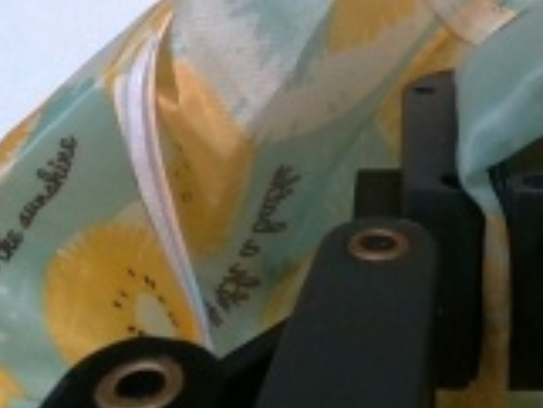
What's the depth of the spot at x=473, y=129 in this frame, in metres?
0.086

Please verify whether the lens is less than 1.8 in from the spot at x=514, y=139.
Nope.

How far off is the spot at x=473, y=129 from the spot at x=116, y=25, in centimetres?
16.3

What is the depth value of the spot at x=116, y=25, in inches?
8.9

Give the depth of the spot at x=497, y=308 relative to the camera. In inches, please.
3.3

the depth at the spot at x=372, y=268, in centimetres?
7.1

